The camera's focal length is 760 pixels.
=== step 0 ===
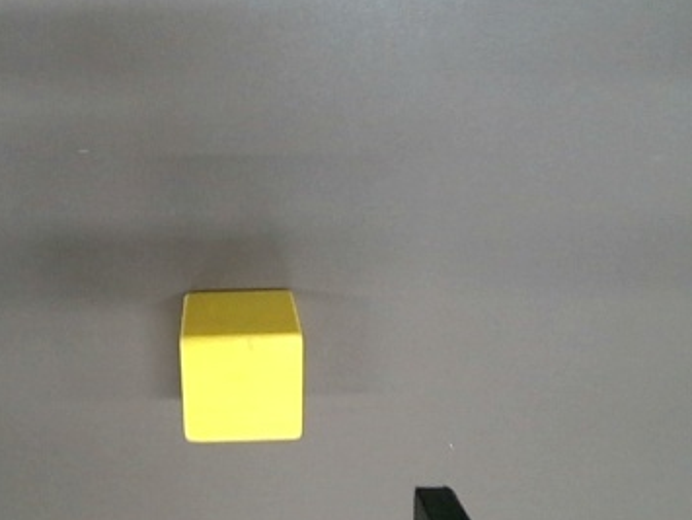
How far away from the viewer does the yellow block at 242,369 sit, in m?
0.307
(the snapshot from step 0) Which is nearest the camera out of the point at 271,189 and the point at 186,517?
point at 271,189
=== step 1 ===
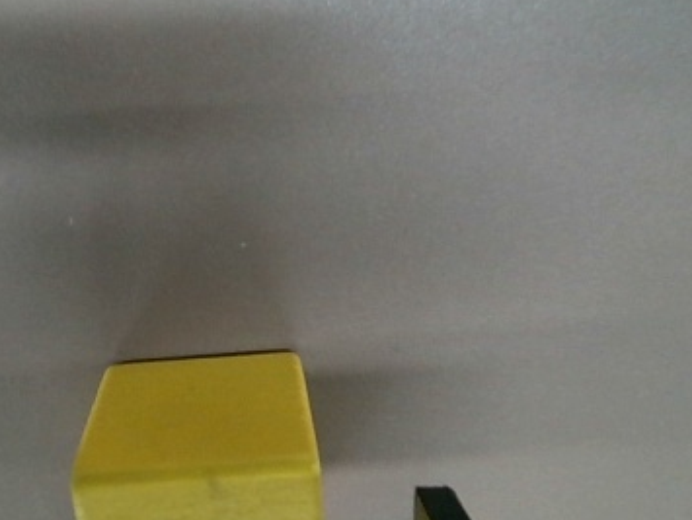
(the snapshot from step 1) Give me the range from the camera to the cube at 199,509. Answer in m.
0.147
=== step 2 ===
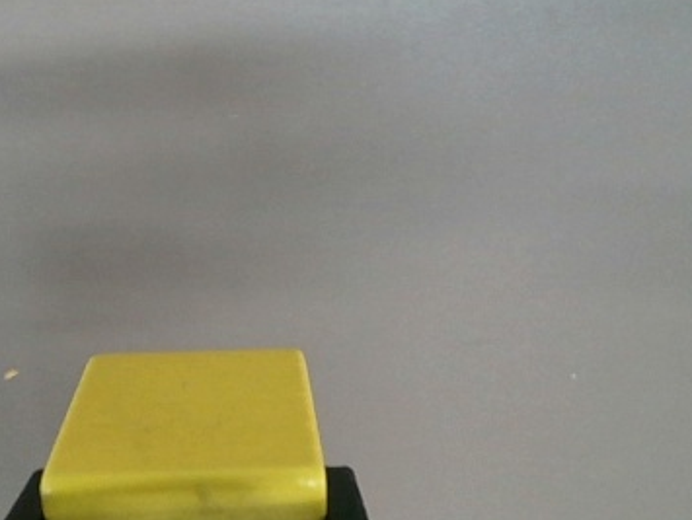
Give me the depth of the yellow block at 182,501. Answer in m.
0.126
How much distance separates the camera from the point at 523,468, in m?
0.447
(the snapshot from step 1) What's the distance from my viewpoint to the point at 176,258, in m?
0.182
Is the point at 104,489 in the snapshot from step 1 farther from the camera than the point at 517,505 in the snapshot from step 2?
no
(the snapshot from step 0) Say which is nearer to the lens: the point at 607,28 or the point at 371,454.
point at 607,28
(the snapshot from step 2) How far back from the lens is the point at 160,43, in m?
0.361
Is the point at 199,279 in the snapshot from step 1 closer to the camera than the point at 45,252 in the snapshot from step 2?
yes
